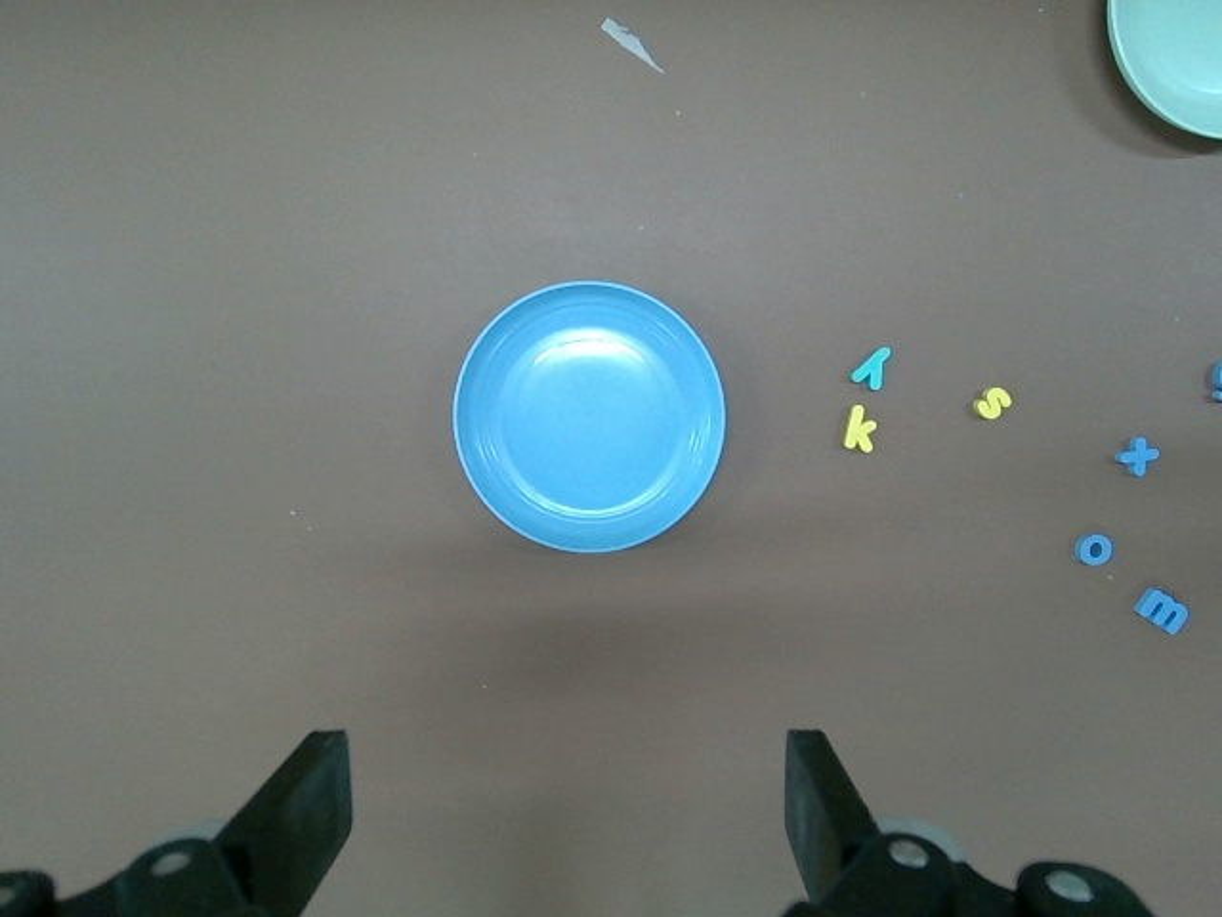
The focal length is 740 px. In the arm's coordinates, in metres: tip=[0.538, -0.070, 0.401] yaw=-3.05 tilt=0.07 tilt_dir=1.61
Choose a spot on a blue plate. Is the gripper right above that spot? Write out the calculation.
Blue plate: pixel (587, 400)
Where the gripper would land: (605, 463)
Error right in the image ~ -0.014 m
Error up in the image ~ 0.047 m
Image right, in the arm's axes = (cos(yaw), sin(yaw)) = (cos(-3.05), sin(-3.05)) = (-0.996, -0.091)
Image up, in the arm's axes = (-sin(yaw), cos(yaw)) = (0.091, -0.996)
Move = error right * image right + error up * image up = -0.014 * (-0.996, -0.091) + 0.047 * (0.091, -0.996) = (0.018, -0.046) m
New position = tip + move = (0.538, -0.070) + (0.018, -0.046) = (0.556, -0.116) m
Length of the move = sqrt(0.018**2 + (-0.046)**2) = 0.049 m
Lined up (within 0.02 m)? 0.049 >= 0.02, so no
